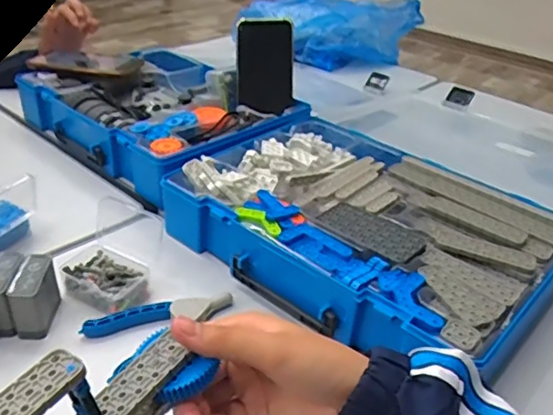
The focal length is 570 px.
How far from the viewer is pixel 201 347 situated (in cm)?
31.9

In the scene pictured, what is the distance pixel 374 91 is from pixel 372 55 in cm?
16.4

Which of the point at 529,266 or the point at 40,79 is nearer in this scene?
the point at 529,266

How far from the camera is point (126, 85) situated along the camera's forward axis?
86.2 cm

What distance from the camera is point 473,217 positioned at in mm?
574

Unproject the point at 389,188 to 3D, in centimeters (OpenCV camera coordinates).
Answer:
(12.3, -2.0, 61.4)

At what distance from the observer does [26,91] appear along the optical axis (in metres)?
0.826

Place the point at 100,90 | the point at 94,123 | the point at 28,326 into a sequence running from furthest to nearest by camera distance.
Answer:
1. the point at 100,90
2. the point at 94,123
3. the point at 28,326

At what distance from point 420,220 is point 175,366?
0.343m

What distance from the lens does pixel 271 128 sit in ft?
2.364

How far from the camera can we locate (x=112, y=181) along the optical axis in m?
0.718

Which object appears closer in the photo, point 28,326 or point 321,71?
point 28,326

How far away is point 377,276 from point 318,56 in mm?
745

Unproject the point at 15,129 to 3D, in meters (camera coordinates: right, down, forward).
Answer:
(-0.376, -0.113, 0.818)

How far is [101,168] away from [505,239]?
19.15 inches

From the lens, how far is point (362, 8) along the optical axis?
1137 millimetres

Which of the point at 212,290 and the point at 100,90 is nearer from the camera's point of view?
the point at 212,290

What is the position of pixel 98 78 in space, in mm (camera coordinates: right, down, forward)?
(-266, -193, 849)

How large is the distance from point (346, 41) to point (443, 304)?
774mm

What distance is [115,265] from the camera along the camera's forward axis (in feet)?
1.803

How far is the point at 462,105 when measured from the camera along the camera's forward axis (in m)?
0.910

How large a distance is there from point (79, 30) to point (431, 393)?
2.716 ft

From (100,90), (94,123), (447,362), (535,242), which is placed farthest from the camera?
(100,90)
